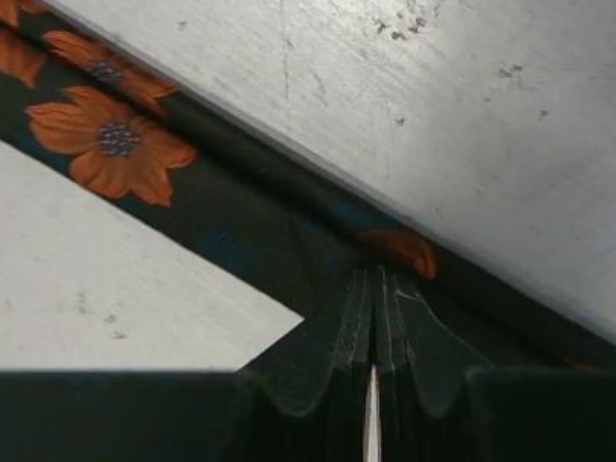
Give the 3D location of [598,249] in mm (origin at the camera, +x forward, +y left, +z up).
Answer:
(140, -71, -5)

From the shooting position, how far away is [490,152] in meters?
0.14

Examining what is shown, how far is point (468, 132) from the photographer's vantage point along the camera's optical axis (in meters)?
0.14

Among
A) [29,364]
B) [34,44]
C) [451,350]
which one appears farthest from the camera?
[29,364]

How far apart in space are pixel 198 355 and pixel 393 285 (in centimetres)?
10.5

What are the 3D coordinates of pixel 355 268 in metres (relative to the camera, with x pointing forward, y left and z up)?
(0.160, -0.013, -0.010)

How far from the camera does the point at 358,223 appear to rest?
156 millimetres

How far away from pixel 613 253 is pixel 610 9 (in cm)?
5.9

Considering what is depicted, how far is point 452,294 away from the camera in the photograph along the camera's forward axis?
157 millimetres

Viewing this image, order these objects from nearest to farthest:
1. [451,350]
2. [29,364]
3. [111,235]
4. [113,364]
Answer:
[451,350], [111,235], [113,364], [29,364]

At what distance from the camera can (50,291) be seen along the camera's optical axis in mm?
224

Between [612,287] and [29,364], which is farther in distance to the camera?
[29,364]

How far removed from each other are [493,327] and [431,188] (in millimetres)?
42

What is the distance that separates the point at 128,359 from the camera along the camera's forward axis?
230 millimetres

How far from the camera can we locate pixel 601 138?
125 millimetres

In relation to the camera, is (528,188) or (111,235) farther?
(111,235)

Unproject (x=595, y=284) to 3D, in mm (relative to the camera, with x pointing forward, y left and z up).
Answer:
(145, -72, -14)

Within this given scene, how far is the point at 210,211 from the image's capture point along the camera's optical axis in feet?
0.55

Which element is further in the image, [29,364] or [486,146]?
[29,364]

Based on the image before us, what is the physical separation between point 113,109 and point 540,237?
0.12 metres

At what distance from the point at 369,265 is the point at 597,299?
0.194 ft

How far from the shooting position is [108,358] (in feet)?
0.77

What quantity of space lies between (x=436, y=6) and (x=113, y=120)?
92 mm
